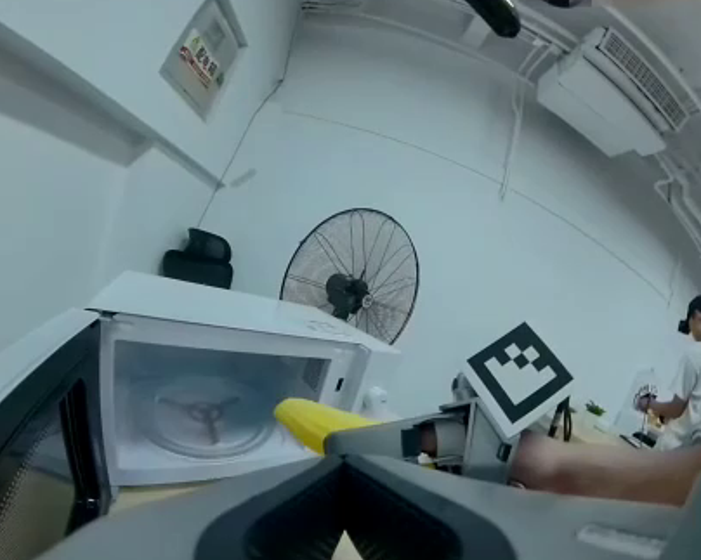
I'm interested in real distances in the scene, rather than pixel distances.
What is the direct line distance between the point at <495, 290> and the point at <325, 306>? about 1.27 metres
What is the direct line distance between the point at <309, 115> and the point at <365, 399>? about 1.86 metres
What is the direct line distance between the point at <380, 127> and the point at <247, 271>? about 1.30 metres
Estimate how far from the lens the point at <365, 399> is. about 0.39 metres
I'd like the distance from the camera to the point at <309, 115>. about 1.67 metres
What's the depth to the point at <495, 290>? about 1.75 metres
